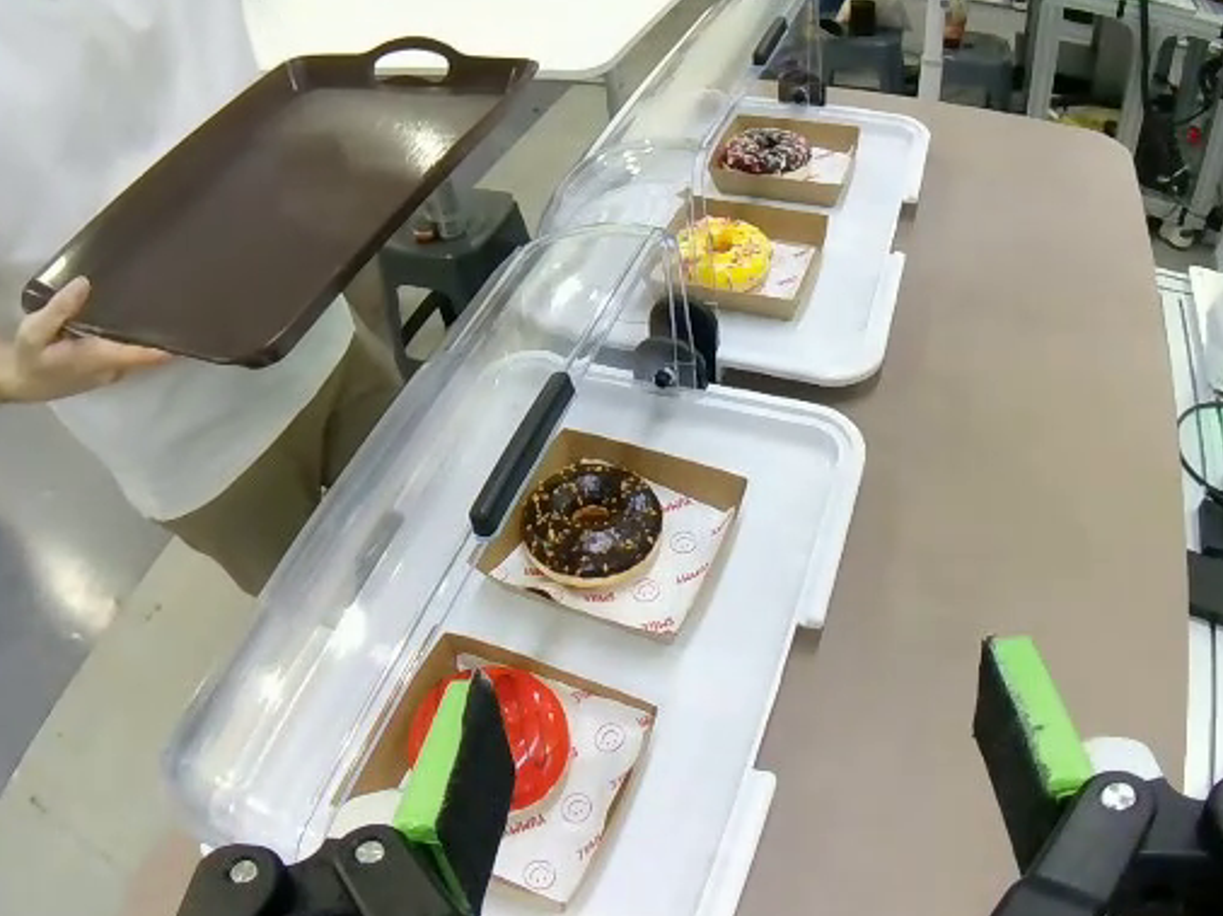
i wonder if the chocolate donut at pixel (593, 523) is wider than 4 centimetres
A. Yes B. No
A
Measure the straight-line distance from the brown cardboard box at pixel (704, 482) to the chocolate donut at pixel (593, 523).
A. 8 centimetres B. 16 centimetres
A
